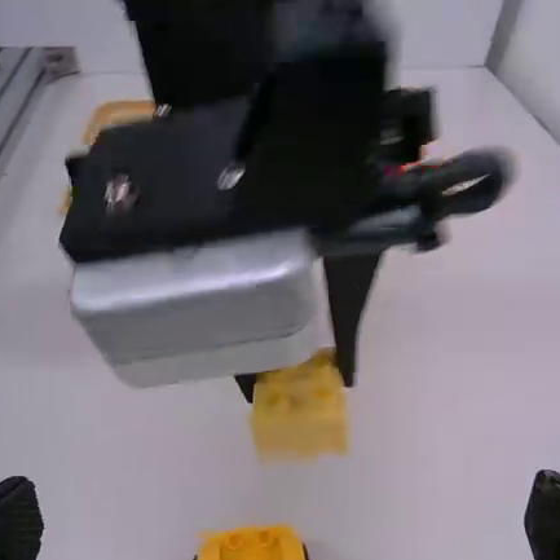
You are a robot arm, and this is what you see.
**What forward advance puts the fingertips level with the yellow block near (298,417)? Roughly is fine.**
Looks like 0.07 m.

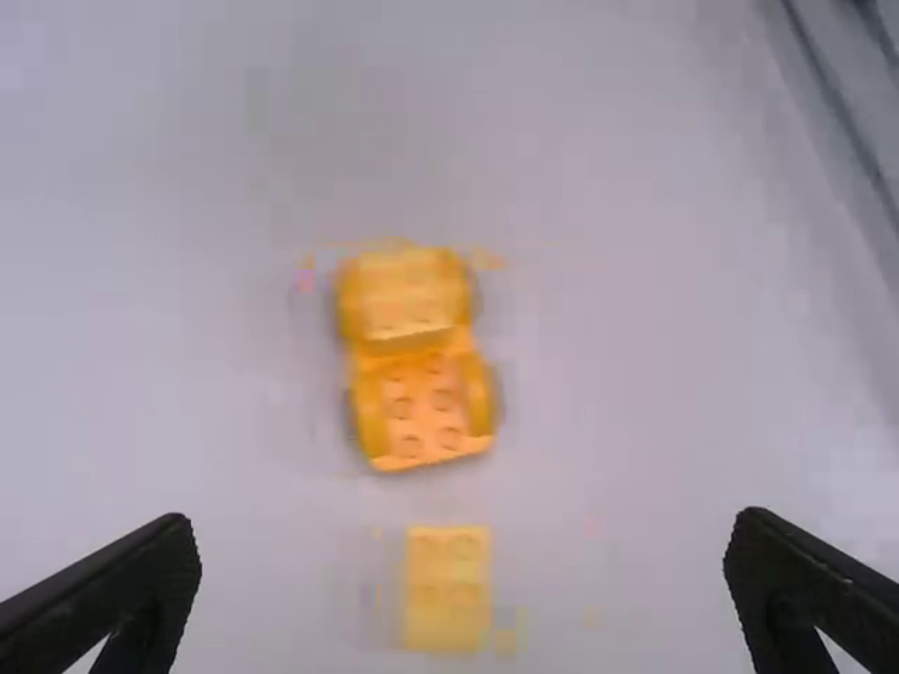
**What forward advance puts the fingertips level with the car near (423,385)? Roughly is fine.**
Looks like 0.12 m.

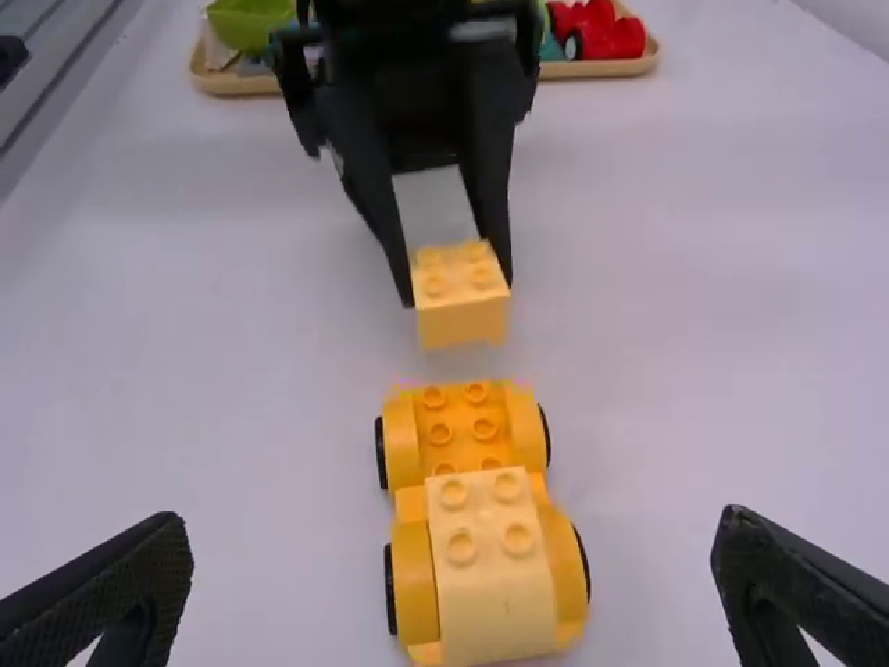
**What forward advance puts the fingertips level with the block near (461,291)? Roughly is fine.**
Looks like 0.10 m.

